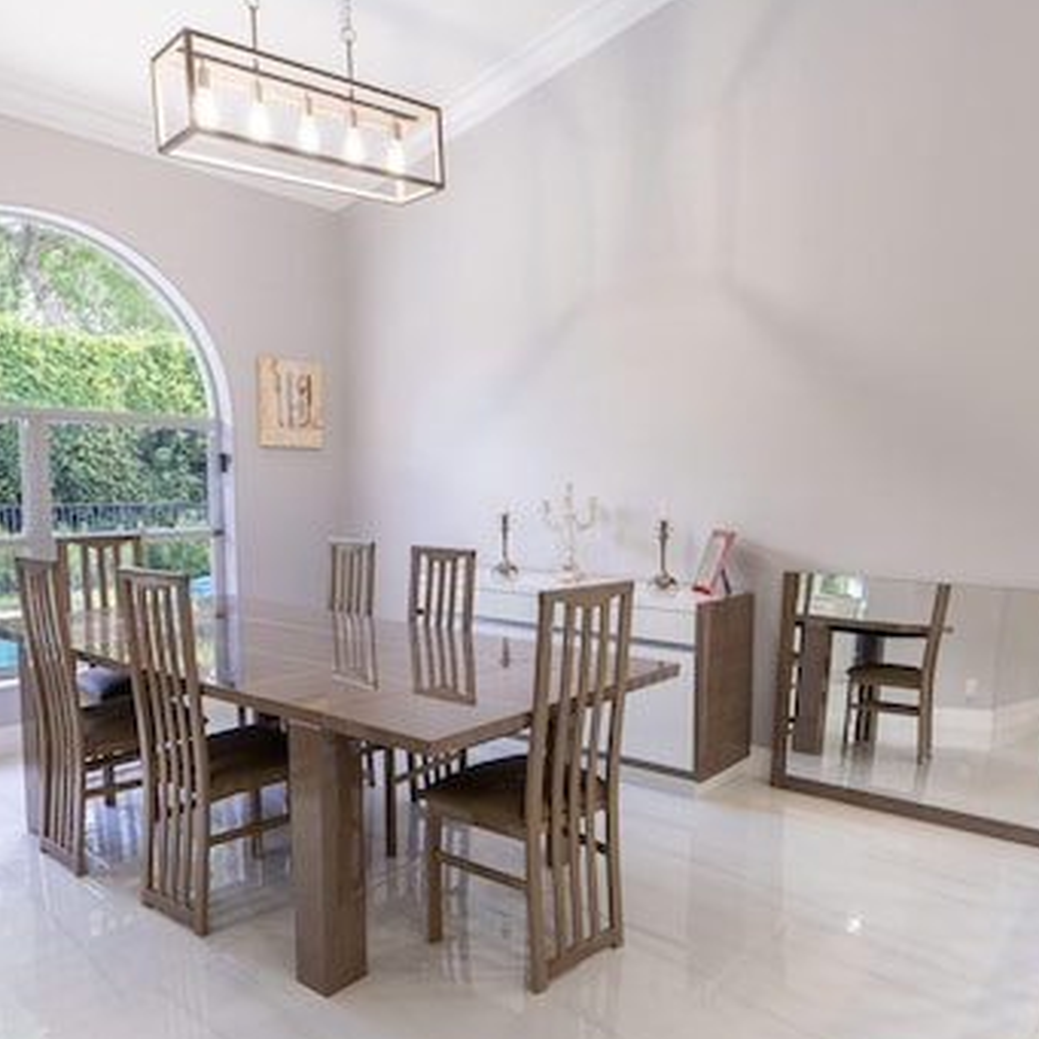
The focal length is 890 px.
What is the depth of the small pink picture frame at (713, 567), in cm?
399.8
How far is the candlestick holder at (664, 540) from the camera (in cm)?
410.5
